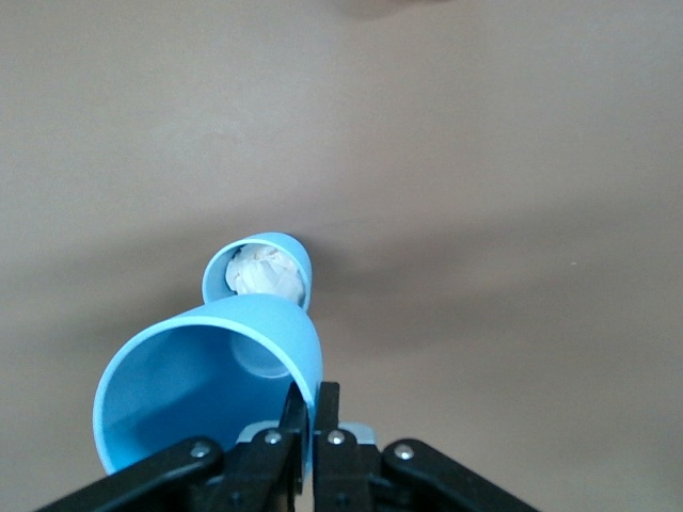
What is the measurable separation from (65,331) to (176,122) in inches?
9.70

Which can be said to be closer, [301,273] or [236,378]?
[236,378]

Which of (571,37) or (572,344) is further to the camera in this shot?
(572,344)

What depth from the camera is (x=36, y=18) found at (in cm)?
36.3

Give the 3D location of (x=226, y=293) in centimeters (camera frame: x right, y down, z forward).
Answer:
(-10.0, 3.1, 35.2)

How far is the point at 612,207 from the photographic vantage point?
1.276 ft

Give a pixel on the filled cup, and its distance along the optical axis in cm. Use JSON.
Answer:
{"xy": [259, 272], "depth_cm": 34.0}

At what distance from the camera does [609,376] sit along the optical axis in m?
0.42

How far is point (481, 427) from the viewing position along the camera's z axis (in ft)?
1.44

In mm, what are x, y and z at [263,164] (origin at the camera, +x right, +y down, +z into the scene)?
(-76, -87, 386)

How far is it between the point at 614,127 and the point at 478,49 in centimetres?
14.4

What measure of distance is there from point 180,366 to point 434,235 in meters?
0.27

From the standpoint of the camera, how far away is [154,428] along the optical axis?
168mm

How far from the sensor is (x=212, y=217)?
397 mm

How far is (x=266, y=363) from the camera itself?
24.7 centimetres

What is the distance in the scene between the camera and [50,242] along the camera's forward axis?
405mm

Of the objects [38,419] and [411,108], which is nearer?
[411,108]

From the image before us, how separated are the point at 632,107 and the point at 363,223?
0.27m
